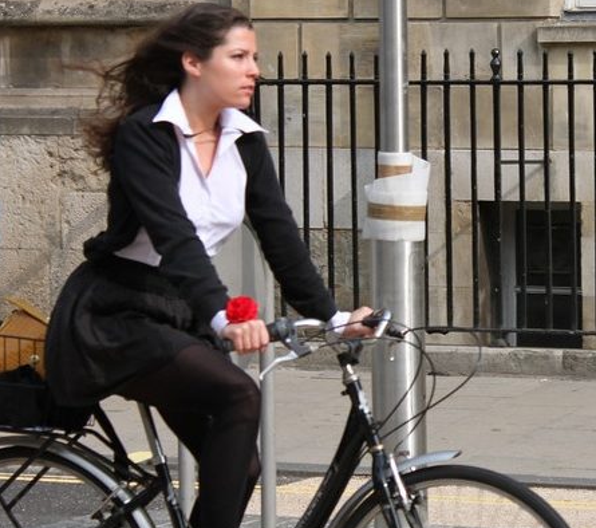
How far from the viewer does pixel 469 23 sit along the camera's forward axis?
1041 inches

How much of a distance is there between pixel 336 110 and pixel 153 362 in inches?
674

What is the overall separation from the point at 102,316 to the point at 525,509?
4.43ft

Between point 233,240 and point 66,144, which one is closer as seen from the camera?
point 233,240

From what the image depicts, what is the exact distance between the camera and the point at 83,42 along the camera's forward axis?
93.6ft

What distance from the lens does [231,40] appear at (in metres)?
10.2

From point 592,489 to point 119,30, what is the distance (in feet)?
37.5

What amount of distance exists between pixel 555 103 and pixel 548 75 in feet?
2.42

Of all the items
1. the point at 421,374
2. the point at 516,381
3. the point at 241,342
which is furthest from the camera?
the point at 516,381

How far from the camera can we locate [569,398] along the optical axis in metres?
22.9

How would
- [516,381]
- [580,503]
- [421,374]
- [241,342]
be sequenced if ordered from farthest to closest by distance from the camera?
[516,381], [580,503], [421,374], [241,342]

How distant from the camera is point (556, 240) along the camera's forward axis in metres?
26.9

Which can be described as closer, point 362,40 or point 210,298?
point 210,298

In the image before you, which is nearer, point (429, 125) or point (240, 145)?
point (240, 145)

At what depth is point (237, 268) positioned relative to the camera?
13486 mm

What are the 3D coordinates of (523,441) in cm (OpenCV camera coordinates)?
(108, 85, 1996)

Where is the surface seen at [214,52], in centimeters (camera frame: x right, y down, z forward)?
(-20, -52, 1018)

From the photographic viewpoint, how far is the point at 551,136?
26.2 metres

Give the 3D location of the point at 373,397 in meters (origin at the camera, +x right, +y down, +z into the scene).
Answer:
(0.24, 0.43, 13.50)

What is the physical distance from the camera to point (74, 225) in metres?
28.4

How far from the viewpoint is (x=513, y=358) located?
80.8 ft

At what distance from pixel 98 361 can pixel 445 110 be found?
13961 mm

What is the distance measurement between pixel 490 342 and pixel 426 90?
203cm
